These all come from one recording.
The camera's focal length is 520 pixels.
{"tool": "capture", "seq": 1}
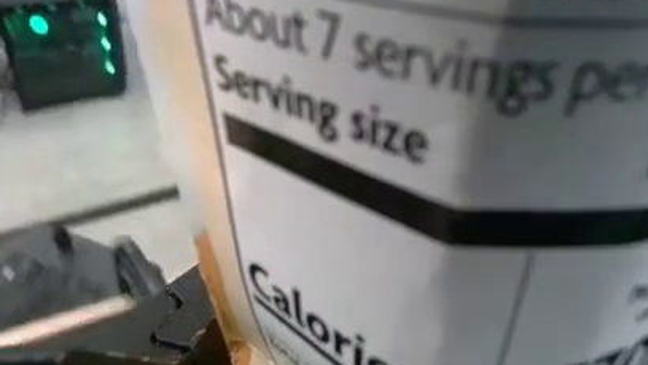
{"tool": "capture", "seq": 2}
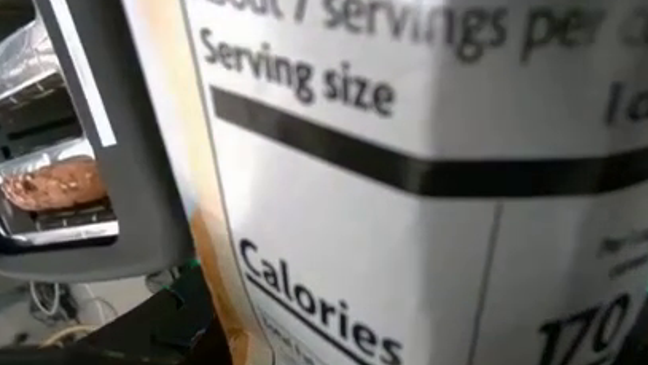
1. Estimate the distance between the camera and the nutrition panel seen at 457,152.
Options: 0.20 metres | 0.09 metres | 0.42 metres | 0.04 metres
0.04 metres
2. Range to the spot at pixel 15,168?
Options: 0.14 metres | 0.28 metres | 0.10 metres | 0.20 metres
0.28 metres
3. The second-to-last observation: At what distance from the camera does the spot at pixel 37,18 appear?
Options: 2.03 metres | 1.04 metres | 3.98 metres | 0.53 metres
2.03 metres
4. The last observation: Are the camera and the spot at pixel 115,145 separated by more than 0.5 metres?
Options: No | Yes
No
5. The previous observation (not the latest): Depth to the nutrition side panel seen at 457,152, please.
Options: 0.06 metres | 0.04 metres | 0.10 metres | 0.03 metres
0.04 metres
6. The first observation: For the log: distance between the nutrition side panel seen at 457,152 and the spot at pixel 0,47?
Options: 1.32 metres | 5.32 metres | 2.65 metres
2.65 metres
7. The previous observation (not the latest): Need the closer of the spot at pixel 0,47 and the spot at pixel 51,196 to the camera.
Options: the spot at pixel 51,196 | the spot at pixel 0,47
the spot at pixel 51,196
